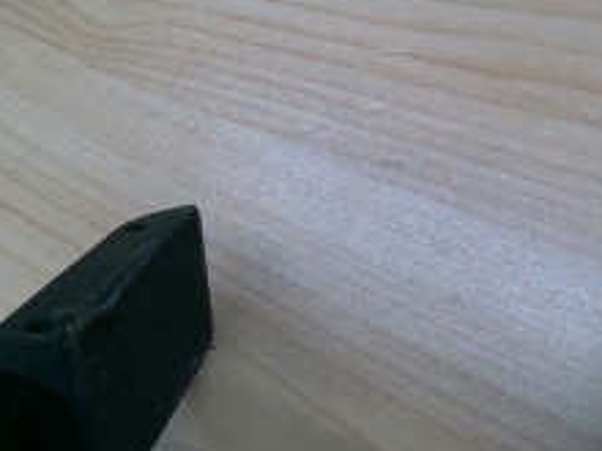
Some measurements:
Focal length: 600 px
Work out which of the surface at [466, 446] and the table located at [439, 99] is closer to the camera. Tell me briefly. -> Should be the surface at [466, 446].
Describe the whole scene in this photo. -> A pale wooden surface with visible grain lines fills most of the view, with a soft patch of light reflected on it. A dark, angular piece, likely part of the gripper, comes in from the lower left. Nothing else is lying on the surface.
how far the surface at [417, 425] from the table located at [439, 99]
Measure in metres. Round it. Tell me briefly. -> Around 0.06 m, point to point.
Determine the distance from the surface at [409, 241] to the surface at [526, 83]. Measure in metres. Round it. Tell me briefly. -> Estimated: 0.04 m.
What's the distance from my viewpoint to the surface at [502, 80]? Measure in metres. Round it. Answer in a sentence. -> That's 0.12 m.
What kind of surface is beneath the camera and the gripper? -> The gripper is above a light wooden surface.
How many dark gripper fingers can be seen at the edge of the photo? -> Just one
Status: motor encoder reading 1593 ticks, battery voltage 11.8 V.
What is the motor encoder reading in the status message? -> The motor encoder reading is 1593 ticks.
